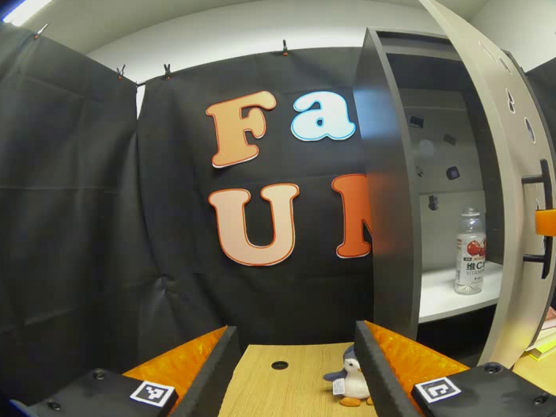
Given 0.2 metres, is point <380, 154> nearer the camera than that? (yes/no)
Answer: No.
Of the two, point <442, 230> and point <317, 154>, which one is farther back?
Answer: Point <317, 154>.
what's the real distance point <317, 154> to point <380, 154>
(Unit: metres)
Answer: Roughly 0.346 metres.
Guess how far point <402, 257> is from the lens. (Unit: metres)
Answer: Roughly 0.417 metres.
which one is more distant point <204, 283> or point <240, 377>
Answer: Point <204, 283>.
Check: point <160, 98> nearer than 2 metres to camera? (yes/no)
Answer: Yes.
Can you measure point <160, 98> to point <204, 283> in metres?
Answer: Roughly 0.874 metres.
If you measured straight from point <402, 257> to point <442, 230> with a ruler, what would you get in metres?
Answer: Roughly 0.301 metres.
